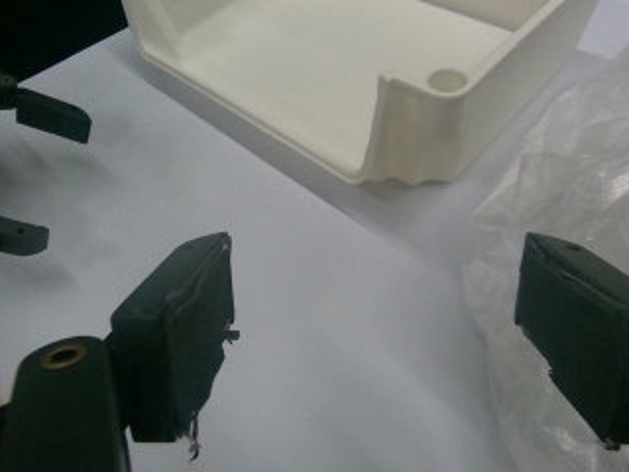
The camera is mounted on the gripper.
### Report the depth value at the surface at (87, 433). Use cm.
5.2 centimetres

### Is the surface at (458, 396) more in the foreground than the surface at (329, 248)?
yes

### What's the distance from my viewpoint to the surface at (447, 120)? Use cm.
17.2 centimetres

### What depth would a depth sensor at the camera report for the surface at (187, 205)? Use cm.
26.6 centimetres

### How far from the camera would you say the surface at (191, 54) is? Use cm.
35.1 centimetres

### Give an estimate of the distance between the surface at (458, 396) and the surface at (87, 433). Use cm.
16.3 centimetres

